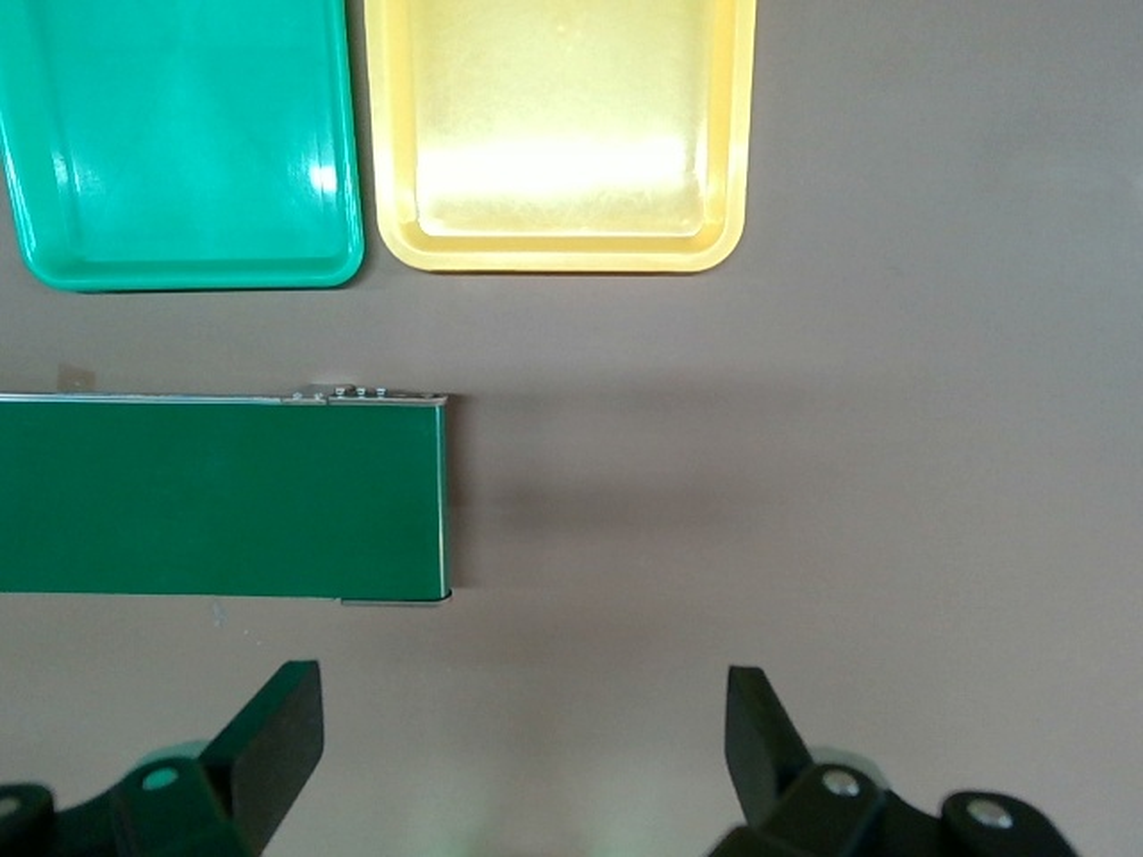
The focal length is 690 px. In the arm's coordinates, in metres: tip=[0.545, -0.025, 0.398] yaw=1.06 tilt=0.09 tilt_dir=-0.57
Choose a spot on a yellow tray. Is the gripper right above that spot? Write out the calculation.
Yellow tray: at (558, 134)
Spot straight below the gripper: (559, 405)
Offset right in the picture: about 0.003 m
Offset up in the picture: about 0.203 m
Picture right, in the arm's axes = (cos(yaw), sin(yaw)) = (cos(1.06), sin(1.06)) = (0.489, 0.872)
Picture up, in the arm's axes = (-sin(yaw), cos(yaw)) = (-0.872, 0.489)
Move = offset right * picture right + offset up * picture up = 0.003 * (0.489, 0.872) + 0.203 * (-0.872, 0.489) = (-0.176, 0.102) m
Target = tip + move = (0.545, -0.025) + (-0.176, 0.102) = (0.369, 0.077) m
Distance to move = sqrt((-0.176)^2 + 0.102^2) = 0.203 m
Lined up (within 0.02 m)? 0.203 >= 0.02, so no
